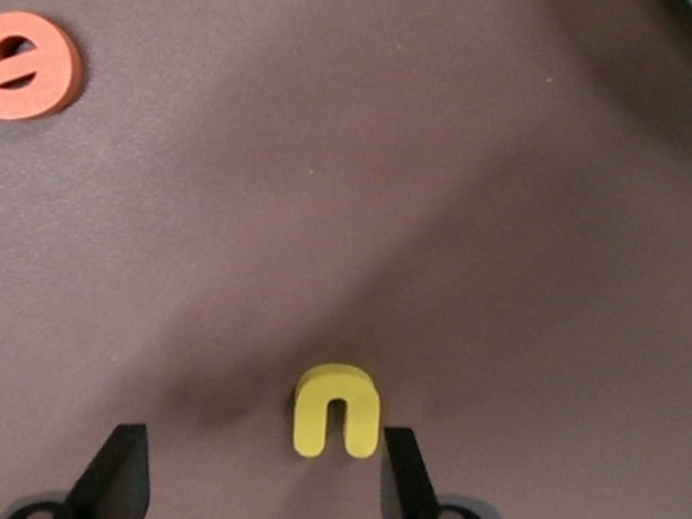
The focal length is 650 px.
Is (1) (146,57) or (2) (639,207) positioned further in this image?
(2) (639,207)

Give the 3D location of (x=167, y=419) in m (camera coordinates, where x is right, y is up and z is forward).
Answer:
(-0.051, -0.045, 0.183)

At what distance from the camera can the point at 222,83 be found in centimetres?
16.7

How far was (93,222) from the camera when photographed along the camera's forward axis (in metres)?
0.171

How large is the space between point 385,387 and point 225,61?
100mm

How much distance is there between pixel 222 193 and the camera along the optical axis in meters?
0.173

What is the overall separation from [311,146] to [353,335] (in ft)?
0.176

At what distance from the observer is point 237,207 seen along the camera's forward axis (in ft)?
0.571

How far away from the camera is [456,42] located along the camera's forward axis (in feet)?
0.561

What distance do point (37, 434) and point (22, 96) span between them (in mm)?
93

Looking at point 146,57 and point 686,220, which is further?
point 686,220

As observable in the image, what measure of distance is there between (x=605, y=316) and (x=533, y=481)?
0.053m

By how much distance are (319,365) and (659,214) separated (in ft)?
0.342

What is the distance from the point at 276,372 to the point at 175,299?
35mm

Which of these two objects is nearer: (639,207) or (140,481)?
(140,481)

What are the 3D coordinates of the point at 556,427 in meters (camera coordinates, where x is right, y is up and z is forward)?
(0.061, -0.049, 0.196)

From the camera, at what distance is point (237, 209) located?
0.571 ft

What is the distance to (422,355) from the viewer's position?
0.187 m

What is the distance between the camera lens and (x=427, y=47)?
17.1cm

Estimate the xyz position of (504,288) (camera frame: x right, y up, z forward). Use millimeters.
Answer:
(44, -8, 186)

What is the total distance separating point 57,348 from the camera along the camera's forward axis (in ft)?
0.578
